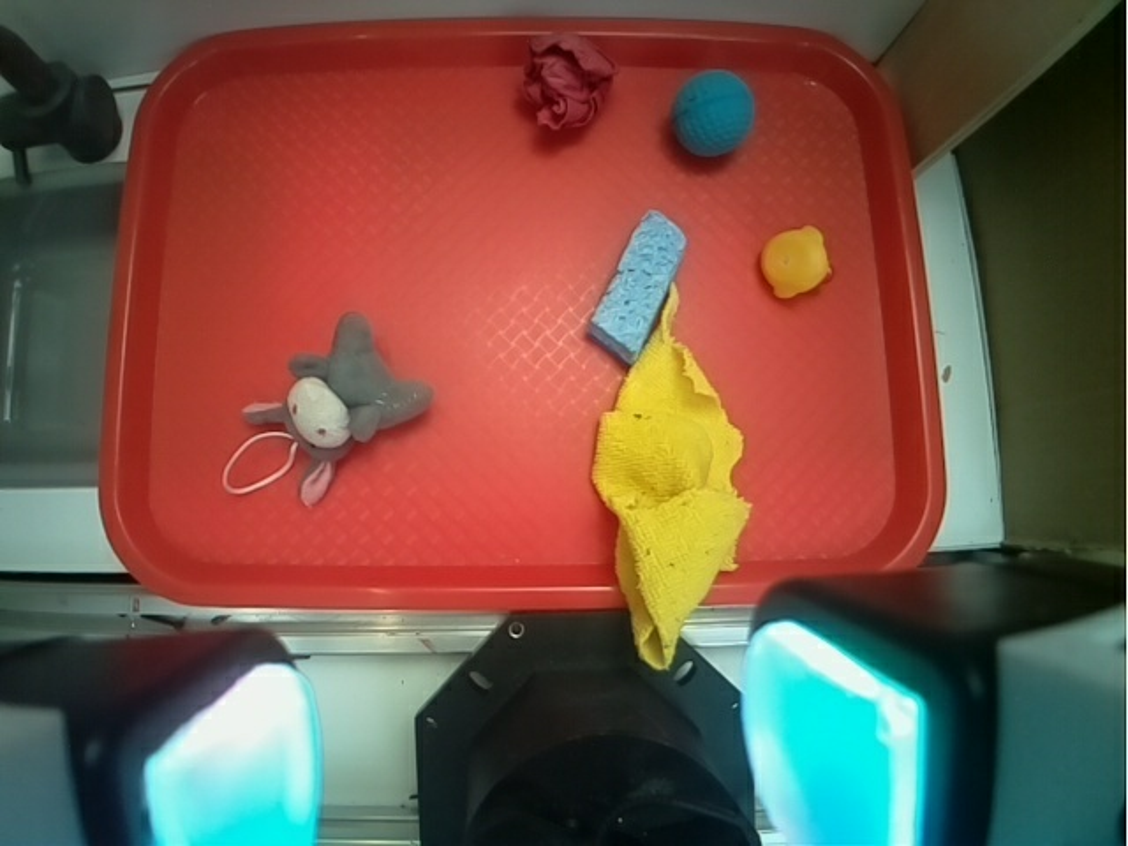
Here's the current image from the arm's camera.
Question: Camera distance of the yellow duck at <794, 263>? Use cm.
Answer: ~28 cm

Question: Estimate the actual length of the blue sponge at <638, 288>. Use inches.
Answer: ~3 in

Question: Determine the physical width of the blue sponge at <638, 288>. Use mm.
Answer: ~26 mm

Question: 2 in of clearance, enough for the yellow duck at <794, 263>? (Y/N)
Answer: Y

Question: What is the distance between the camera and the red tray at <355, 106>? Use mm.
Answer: ~299 mm

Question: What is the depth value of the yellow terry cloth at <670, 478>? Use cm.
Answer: ~25 cm

